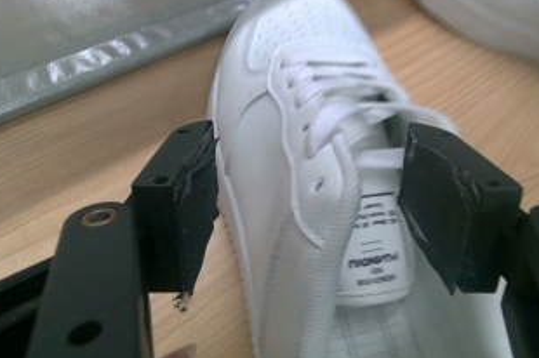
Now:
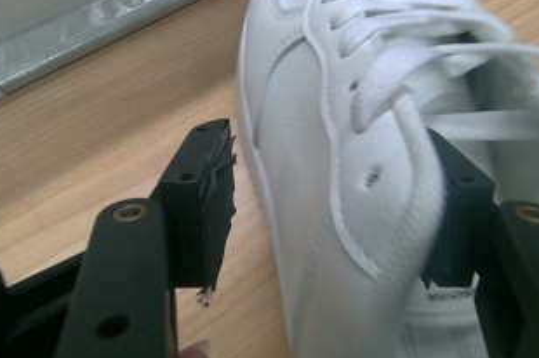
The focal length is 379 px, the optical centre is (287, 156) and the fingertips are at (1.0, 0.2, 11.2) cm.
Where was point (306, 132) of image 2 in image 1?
[270, 161]
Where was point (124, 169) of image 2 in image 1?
[106, 193]
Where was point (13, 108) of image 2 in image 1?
[1, 138]
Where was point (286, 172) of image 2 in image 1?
[252, 191]
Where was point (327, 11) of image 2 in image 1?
[285, 74]
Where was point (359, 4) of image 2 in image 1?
[307, 71]
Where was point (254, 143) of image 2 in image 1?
[225, 171]
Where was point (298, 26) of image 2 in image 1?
[262, 83]
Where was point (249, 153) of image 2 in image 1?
[221, 180]
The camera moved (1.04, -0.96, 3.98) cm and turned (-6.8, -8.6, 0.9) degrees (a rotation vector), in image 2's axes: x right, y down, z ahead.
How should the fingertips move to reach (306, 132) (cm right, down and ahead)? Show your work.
Same point in image 1: (270, 161)
Lens distortion: small
With the camera's turn undone = (270, 161) rotated by (6.8, 8.6, -0.9) degrees = (327, 116)
Parallax in x = 327 - 306 = 21 px
Pixels from centre = 327 - 287 = 40 px
Depth = (focal length * move right - pixels from centre * move ahead) / parallax = (379 * 1.04 - 40 * 3.98) / 21 = (394.16 - 159.2) / 21 = 234.96 / 21 = 11.2 cm
Right of the camera = (x - centre x) * depth / focal length = (306 - 287) * 11.2 / 379 = 0.6 cm
Down from the camera = (y - centre y) * depth / focal length = (132 - 156) * 11.2 / 379 = -0.7 cm
Offset = (right, down, depth) - fingertips = (0.6, -0.7, 11.2) - (1.0, 0.2, 11.2) = (-0.4, -0.9, 0.0) cm
Is that point where the fingertips would close? yes
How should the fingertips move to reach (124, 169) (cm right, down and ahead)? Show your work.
Same point in image 1: (106, 193)
Lens distortion: small
With the camera's turn undone = (106, 193) rotated by (6.8, 8.6, -0.9) degrees = (173, 149)
Parallax in x = 173 - 124 = 49 px
Pixels from centre = 173 - 287 = -114 px
Depth = (focal length * move right - pixels from centre * move ahead) / parallax = (379 * 1.04 - (-114) * 3.98) / 49 = (394.16 - (-453.72)) / 49 = 847.88 / 49 = 17.3 cm
Right of the camera = (x - centre x) * depth / focal length = (124 - 287) * 17.3 / 379 = -7.4 cm
Down from the camera = (y - centre y) * depth / focal length = (169 - 156) * 17.3 / 379 = 0.6 cm
Offset = (right, down, depth) - fingertips = (-7.4, 0.6, 17.3) - (1.0, 0.2, 11.2) = (-8.4, 0.4, 6.1) cm
Is that point where the fingertips would close? no
